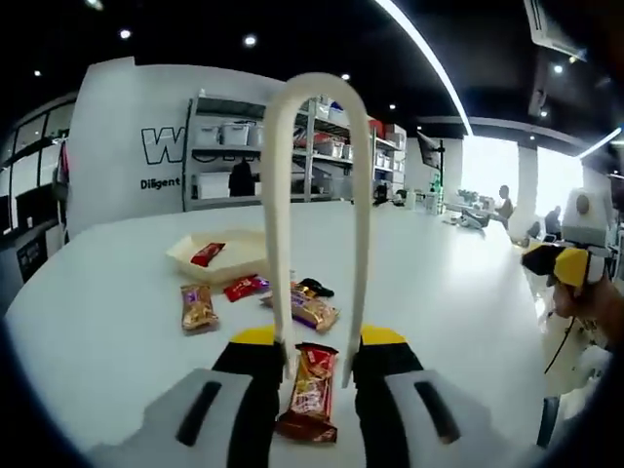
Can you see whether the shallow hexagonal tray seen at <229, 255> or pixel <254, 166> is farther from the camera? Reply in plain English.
Comparing how far the shallow hexagonal tray seen at <229, 255> and pixel <254, 166> are from the camera, the farther is pixel <254, 166>.
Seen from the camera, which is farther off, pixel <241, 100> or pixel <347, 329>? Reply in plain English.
Of pixel <241, 100> and pixel <347, 329>, the one sitting further away is pixel <241, 100>.
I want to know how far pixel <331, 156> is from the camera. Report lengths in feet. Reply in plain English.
Seen from the camera, pixel <331, 156> lies at a depth of 8.8 feet.
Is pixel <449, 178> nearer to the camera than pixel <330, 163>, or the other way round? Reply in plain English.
Out of pixel <330, 163> and pixel <449, 178>, closest to the camera is pixel <330, 163>.
